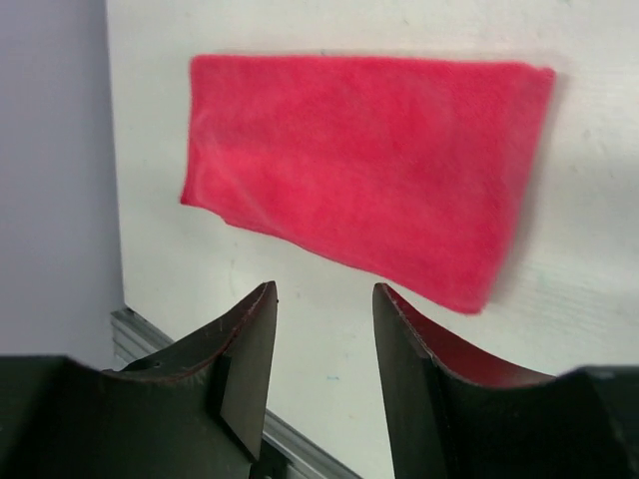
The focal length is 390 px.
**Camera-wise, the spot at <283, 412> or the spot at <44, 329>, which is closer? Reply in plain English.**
Looking at the spot at <283, 412> and the spot at <44, 329>, what sits nearer the lens is the spot at <283, 412>.

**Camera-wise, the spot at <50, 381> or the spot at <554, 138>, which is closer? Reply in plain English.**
Looking at the spot at <50, 381> and the spot at <554, 138>, what sits nearer the lens is the spot at <50, 381>.

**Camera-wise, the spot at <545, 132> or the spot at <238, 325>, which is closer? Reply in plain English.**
Looking at the spot at <545, 132> and the spot at <238, 325>, what sits nearer the lens is the spot at <238, 325>.

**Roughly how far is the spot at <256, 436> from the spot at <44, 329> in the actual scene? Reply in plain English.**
The spot at <256, 436> and the spot at <44, 329> are 589mm apart.

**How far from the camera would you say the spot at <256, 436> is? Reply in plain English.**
In camera coordinates, the spot at <256, 436> has a depth of 110mm.

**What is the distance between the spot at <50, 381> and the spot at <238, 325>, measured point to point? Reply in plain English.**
The distance separating the spot at <50, 381> and the spot at <238, 325> is roughly 66mm.

